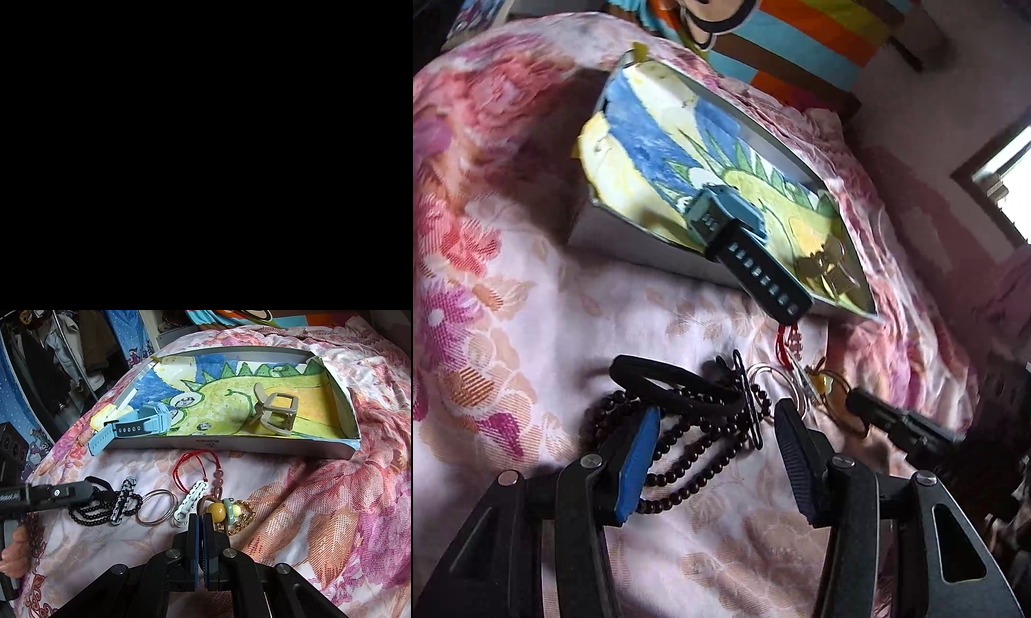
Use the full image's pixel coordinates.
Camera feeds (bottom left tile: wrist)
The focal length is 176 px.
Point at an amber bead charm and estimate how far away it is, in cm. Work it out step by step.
Pixel: (216, 509)
Edge pixels: (212, 502), (221, 521)
Size in the image = √((221 - 212)² + (521 - 502)²) = 21 px
Physical size ≈ 1.8 cm
Depth = focal length × physical size / size in the image = 176 × 1.8 / 21 = 15.1 cm
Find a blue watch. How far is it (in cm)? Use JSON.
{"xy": [137, 423], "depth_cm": 18.6}
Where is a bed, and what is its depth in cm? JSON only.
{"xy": [337, 509], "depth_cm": 9.9}
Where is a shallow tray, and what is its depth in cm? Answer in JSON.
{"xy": [253, 447], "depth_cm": 16.5}
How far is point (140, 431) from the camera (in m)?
0.192
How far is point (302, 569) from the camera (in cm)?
8.2
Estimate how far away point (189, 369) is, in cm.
32.1
